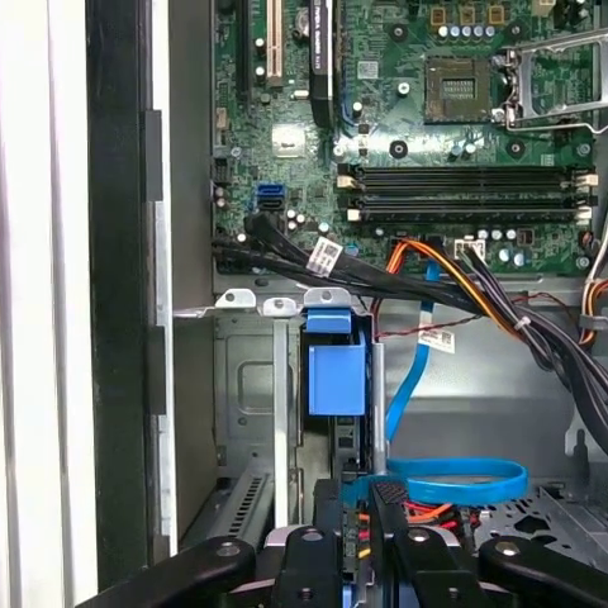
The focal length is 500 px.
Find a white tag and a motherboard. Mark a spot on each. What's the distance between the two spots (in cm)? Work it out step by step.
White tag: pixel (326, 252), depth ≈ 25.5 cm
Motherboard: pixel (360, 132), depth ≈ 32.3 cm
Gap across the image ≈ 8.8 cm
Depth gap = 32.3 - 25.5 = 6.8 cm
Distance = √(gap across the image² + depth gap²) = √(8.8² + 6.8²) = 11.1 cm
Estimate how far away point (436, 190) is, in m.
0.315
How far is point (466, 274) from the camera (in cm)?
28.5
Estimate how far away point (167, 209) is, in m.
0.178
